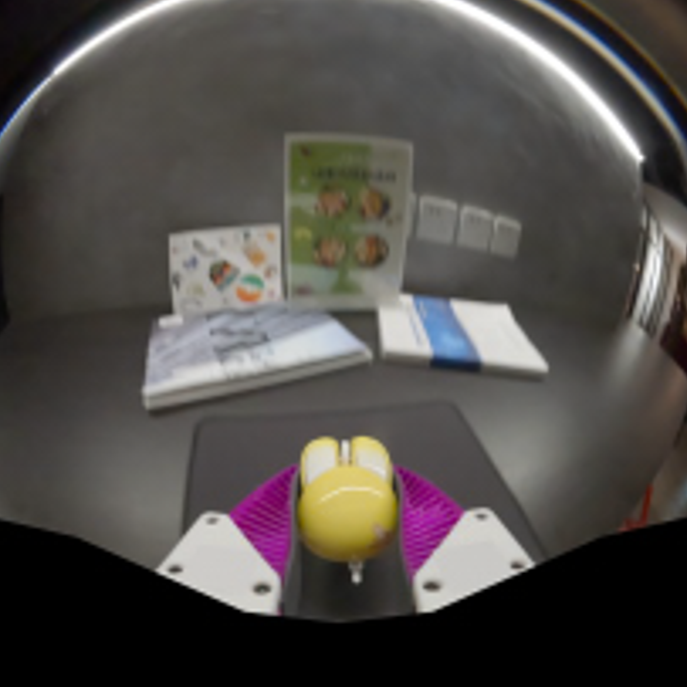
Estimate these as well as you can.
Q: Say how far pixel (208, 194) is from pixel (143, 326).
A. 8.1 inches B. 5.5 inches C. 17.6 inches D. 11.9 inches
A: D.
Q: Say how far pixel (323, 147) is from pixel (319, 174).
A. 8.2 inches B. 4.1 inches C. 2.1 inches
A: C.
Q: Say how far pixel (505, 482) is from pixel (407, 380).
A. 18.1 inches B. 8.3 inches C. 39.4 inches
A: B.
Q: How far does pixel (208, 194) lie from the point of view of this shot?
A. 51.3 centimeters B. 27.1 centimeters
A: A.
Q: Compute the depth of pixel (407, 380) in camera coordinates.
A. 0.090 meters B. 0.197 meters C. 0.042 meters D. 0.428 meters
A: D.
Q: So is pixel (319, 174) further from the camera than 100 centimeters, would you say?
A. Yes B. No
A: B.
